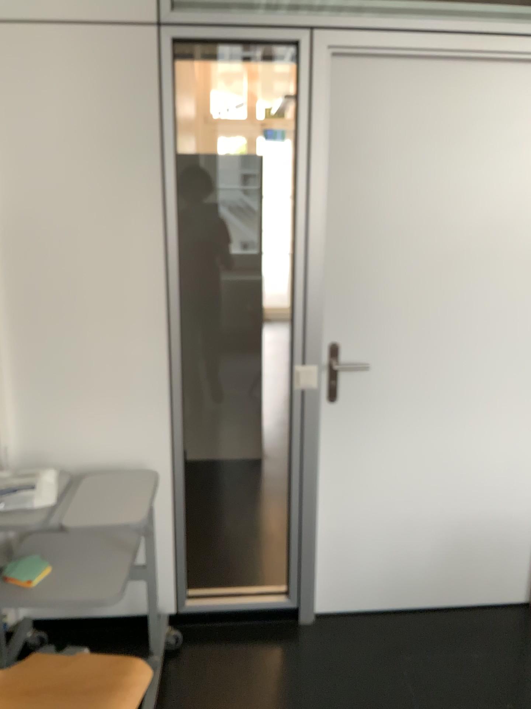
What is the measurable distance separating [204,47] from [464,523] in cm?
197

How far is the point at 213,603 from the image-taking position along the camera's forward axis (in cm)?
238

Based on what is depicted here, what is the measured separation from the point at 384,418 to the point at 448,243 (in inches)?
26.5

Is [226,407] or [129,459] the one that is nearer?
[129,459]

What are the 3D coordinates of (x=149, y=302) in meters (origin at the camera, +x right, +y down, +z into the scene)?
(-0.39, -0.15, 2.04)

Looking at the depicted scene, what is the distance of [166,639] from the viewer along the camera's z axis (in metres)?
2.24

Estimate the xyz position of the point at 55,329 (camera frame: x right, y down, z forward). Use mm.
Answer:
(-707, -58, 2031)

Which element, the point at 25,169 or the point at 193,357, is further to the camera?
the point at 193,357

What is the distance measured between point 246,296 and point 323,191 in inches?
67.0

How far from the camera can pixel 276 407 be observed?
4203mm

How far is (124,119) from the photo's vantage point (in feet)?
6.20

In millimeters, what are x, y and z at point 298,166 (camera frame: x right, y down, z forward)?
(114, -597, 1989)

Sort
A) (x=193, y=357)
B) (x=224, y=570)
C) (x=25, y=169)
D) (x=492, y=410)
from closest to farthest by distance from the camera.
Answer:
(x=25, y=169) → (x=492, y=410) → (x=224, y=570) → (x=193, y=357)

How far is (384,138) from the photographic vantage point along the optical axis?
2.01 meters

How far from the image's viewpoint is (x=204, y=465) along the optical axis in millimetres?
3783

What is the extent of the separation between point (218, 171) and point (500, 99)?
182 centimetres

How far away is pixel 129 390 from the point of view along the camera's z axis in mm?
2104

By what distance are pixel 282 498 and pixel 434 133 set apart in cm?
209

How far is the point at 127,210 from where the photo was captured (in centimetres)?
196

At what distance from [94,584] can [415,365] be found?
4.27 feet

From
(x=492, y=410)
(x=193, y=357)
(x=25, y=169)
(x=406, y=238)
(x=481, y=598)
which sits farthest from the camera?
(x=193, y=357)

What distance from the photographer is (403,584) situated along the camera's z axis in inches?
95.4

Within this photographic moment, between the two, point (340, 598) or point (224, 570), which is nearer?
point (340, 598)
